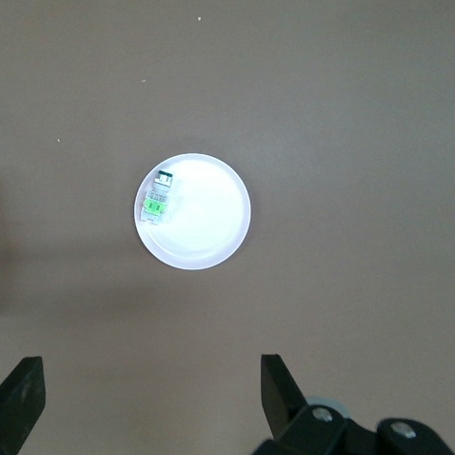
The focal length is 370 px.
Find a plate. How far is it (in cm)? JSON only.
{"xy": [204, 226], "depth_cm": 60.1}
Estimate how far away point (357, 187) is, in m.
0.59
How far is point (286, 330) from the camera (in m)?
0.61
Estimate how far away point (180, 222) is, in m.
0.60
